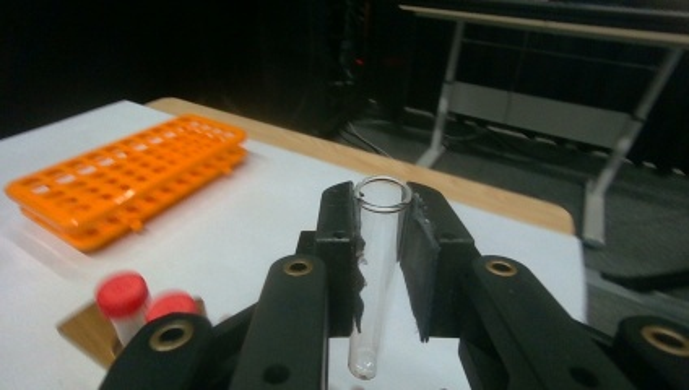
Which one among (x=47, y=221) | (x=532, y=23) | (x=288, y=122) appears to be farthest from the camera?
(x=288, y=122)

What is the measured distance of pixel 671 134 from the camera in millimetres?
1688

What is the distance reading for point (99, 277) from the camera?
1.091 ft

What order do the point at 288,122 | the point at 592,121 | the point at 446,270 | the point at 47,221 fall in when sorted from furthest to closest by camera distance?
1. the point at 288,122
2. the point at 592,121
3. the point at 47,221
4. the point at 446,270

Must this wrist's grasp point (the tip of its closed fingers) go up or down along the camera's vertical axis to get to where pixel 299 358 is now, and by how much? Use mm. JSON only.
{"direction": "down", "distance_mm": 16}

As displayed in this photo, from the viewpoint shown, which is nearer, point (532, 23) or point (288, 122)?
point (532, 23)

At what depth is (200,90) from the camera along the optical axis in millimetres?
1730

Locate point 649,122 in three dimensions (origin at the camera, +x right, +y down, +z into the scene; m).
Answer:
(1.484, -0.349, 1.703)

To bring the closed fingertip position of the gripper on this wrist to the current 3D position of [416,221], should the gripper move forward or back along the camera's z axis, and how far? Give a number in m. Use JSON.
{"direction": "back", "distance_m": 0.025}

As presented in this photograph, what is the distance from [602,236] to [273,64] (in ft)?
5.020

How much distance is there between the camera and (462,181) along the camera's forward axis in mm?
534

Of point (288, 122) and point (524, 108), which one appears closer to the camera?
point (524, 108)

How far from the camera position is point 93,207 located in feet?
1.134

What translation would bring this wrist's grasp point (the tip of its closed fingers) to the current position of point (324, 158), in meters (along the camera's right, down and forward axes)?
(-0.041, -0.065, 0.464)

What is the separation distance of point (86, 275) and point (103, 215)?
0.058 meters

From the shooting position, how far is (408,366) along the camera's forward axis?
0.274 meters

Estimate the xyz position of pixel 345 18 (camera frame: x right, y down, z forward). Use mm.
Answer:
(9, -1019, 2039)

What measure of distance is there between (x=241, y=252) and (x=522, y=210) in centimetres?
36.8

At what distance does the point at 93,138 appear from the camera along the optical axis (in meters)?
0.558

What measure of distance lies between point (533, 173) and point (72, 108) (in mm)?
1968

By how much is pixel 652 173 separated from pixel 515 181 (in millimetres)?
758

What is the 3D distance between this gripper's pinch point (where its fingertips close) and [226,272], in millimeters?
271

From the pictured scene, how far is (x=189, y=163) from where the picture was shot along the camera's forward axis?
42.0cm

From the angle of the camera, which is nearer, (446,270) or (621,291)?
(446,270)

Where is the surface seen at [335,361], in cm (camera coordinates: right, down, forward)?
(-0.6, 13.0, 27.4)

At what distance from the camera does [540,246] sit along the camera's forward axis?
39.1cm

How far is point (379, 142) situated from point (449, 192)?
1.512m
